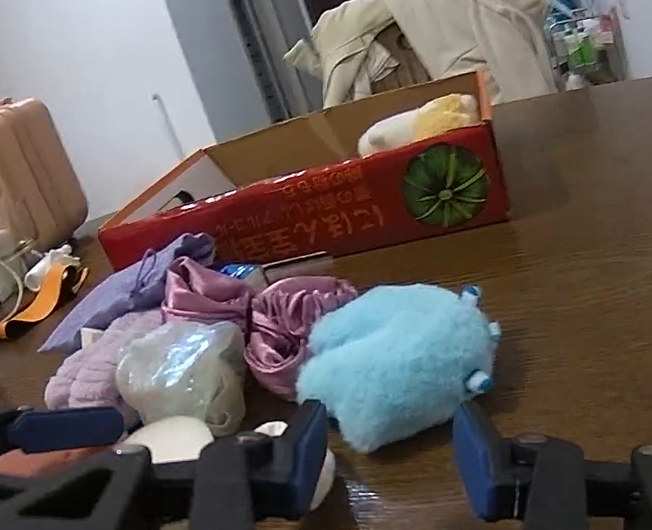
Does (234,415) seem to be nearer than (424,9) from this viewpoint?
Yes

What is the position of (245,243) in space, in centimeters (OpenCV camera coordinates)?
(-6.1, -1.6, 41.9)

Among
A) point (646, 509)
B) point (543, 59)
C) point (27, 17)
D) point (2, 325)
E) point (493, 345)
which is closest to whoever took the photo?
point (646, 509)

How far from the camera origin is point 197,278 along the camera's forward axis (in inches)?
12.31

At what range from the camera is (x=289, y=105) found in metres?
4.22

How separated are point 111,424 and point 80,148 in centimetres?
336.9

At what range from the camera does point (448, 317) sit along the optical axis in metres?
0.23

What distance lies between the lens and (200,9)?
3029 mm

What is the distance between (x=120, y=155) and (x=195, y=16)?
0.93m

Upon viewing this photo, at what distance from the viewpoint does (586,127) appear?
1.609 feet

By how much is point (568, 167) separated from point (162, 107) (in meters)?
2.89

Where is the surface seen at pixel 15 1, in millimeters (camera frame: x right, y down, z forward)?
(-1969, -1620, 2808)

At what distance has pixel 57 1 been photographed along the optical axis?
2759mm

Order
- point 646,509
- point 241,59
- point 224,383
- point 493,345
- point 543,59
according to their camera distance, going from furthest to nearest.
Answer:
point 241,59, point 543,59, point 224,383, point 493,345, point 646,509

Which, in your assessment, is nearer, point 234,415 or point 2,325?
point 234,415

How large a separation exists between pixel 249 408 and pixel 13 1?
3609 millimetres

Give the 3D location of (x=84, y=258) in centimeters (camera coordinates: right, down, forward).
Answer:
(-32.0, -1.0, 69.3)

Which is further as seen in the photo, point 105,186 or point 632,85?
point 105,186

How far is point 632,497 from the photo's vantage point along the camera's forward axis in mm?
77

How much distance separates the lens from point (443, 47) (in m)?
1.10

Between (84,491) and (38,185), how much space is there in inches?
30.30

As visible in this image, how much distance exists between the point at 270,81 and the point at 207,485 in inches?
162.53

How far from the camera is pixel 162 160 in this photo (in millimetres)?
3123
